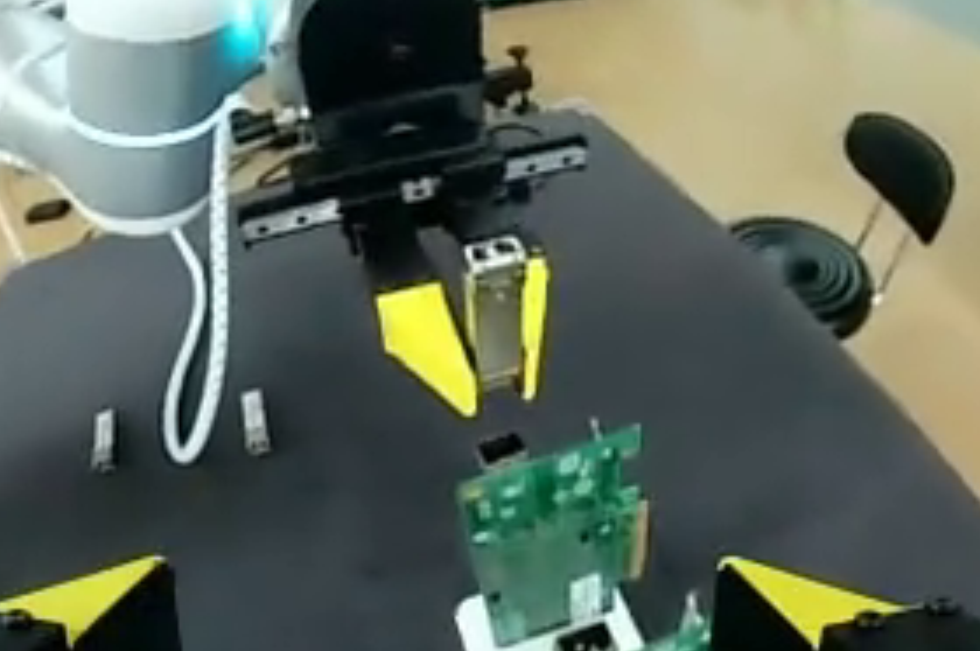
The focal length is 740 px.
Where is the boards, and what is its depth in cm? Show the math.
Location: (554, 523)
Edge pixels: (469, 565), (645, 506)
Size in the image = √((645 - 469)² + (565 - 506)²) = 186 px
Real size ≈ 7.0 cm
Distance = focal length · real size / size in the image = 740 · 7.0 / 186 = 27.8 cm
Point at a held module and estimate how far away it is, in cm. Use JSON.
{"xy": [495, 309], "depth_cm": 20.0}
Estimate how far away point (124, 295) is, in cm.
62.2
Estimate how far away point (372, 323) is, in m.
0.54
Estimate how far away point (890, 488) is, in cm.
36.1
